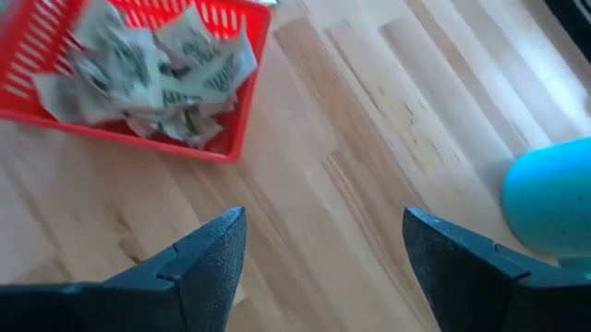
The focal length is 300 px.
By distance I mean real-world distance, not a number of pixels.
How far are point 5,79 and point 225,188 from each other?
5.97 inches

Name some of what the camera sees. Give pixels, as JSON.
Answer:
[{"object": "red mesh basket", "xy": [247, 98]}]

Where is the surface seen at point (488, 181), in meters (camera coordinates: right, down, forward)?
(0.172, 0.013, 0.273)

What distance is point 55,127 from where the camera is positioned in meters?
0.173

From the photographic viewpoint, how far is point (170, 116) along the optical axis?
0.212m

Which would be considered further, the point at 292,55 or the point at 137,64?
the point at 292,55

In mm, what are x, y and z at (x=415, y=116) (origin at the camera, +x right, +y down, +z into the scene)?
(104, -46, 273)

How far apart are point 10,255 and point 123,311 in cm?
24.6

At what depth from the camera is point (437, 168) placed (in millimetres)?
268

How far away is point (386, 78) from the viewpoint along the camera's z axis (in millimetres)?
275

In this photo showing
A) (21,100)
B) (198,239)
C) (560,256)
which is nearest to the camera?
(198,239)

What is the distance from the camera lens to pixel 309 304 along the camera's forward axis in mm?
234

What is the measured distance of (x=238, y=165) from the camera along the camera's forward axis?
243mm

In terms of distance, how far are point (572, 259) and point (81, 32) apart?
15.99 inches

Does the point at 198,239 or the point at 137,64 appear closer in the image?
the point at 198,239

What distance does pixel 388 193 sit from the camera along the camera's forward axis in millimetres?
258

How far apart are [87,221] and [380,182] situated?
0.231 metres

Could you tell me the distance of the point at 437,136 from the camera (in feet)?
0.896
